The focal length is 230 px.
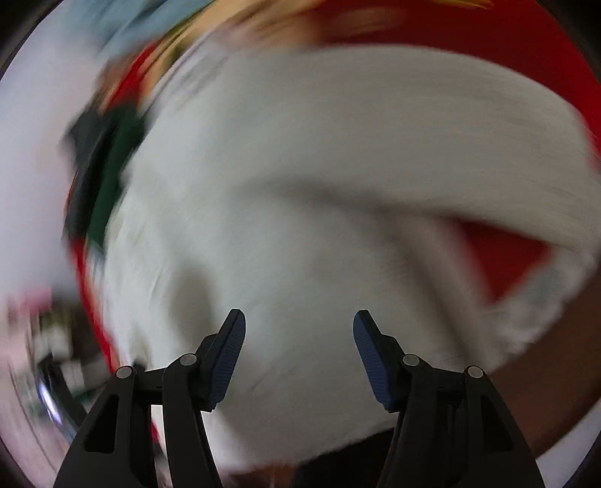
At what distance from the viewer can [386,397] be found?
6.2cm

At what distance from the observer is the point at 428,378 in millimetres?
59

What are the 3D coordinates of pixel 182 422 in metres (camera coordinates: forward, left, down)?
(0.046, 0.033, 0.047)

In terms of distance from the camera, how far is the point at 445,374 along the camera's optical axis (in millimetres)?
62

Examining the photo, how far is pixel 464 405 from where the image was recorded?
4.8 cm

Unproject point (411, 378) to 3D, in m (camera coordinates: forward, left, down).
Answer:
(0.061, -0.037, 0.040)

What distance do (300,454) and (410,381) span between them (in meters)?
0.155

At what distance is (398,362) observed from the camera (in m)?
0.070

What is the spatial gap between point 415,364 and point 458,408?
0.97 inches

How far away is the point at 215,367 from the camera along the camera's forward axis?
74 mm

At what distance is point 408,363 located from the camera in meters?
0.067

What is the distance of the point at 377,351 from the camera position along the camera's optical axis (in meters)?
0.076
